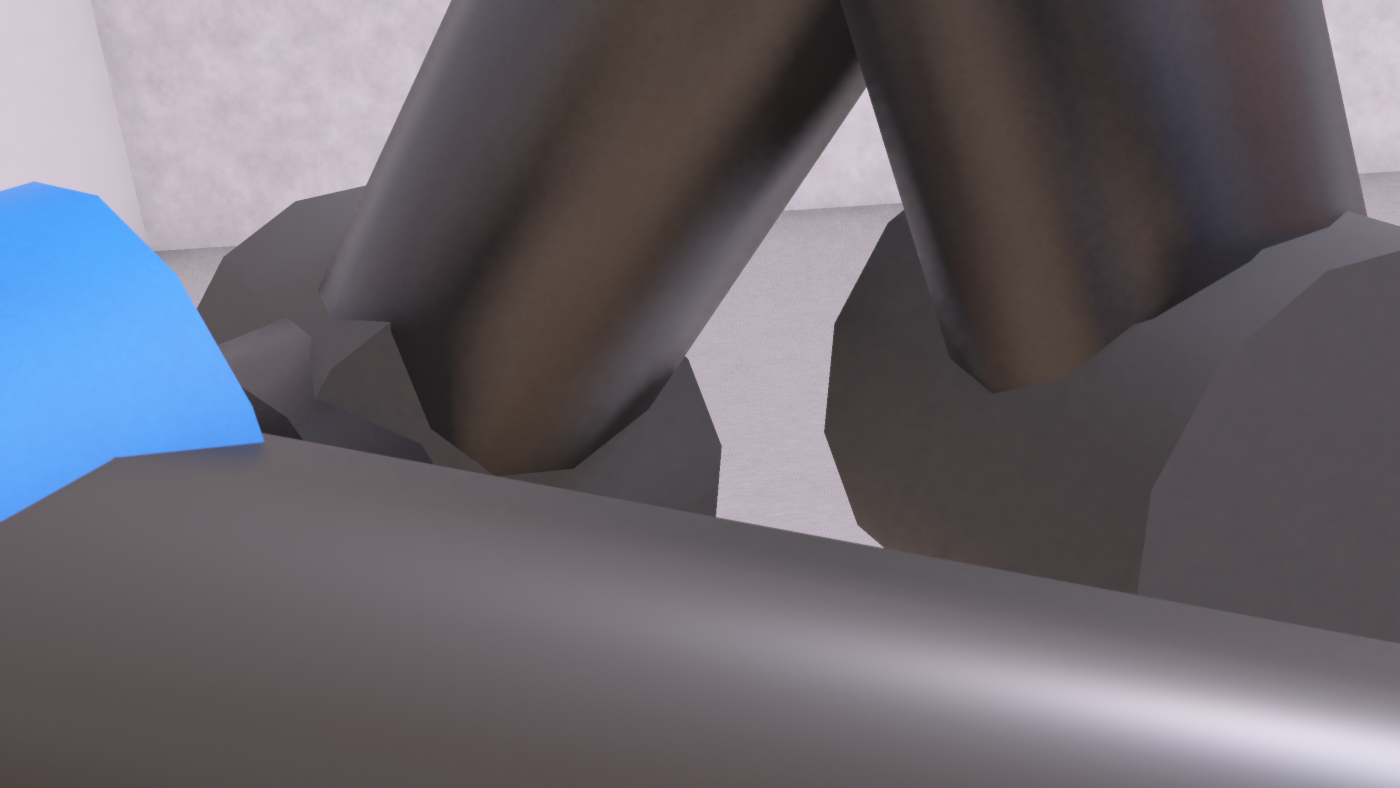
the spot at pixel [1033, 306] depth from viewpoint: 0.348 m.
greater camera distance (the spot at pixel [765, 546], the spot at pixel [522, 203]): The spot at pixel [522, 203].
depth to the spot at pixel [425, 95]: 0.409 m.
